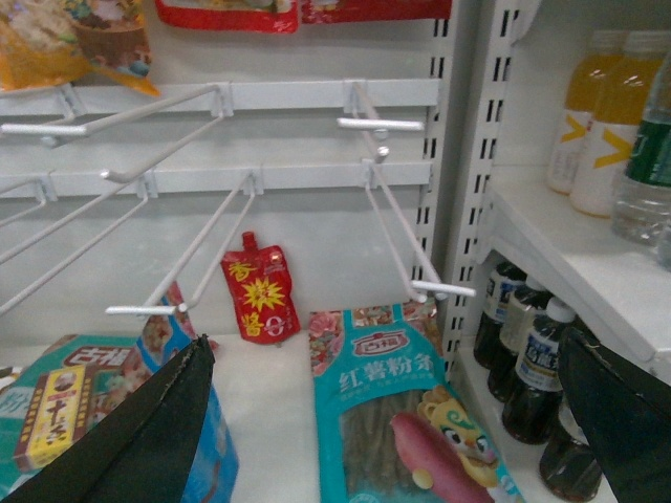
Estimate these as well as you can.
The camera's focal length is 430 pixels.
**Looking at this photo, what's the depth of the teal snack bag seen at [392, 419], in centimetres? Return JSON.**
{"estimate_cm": 47.2}

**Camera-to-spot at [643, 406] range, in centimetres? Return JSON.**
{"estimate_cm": 7.5}

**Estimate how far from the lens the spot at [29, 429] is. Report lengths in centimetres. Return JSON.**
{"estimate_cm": 43.7}

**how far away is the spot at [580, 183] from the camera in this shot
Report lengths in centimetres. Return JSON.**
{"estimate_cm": 47.9}

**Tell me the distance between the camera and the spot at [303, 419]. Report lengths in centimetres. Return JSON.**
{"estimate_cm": 52.9}

